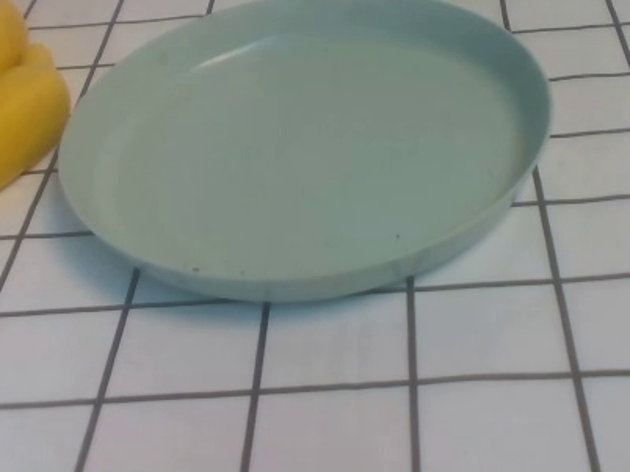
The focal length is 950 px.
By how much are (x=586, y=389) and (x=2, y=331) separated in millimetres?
194

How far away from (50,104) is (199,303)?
127 millimetres

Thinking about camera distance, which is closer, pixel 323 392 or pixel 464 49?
pixel 323 392

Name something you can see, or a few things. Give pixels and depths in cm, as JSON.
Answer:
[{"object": "blue-green plate", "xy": [307, 148], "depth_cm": 38.4}]

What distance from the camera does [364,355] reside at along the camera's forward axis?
0.30m

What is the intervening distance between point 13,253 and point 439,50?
199mm

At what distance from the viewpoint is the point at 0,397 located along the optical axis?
1.015ft

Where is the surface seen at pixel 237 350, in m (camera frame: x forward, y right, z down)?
(0.310, -0.025, 0.037)

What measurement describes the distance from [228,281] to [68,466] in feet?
0.24

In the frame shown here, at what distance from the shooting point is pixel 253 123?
40.3cm

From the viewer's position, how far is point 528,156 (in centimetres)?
35.1

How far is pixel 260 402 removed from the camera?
292 mm

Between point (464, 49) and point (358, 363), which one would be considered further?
point (464, 49)

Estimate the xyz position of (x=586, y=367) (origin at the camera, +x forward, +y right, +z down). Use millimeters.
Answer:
(285, 82, 40)

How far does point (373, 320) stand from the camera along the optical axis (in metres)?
0.31

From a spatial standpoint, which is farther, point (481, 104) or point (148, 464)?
point (481, 104)

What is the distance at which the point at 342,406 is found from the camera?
0.29 meters

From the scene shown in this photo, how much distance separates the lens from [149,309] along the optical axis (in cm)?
33.0
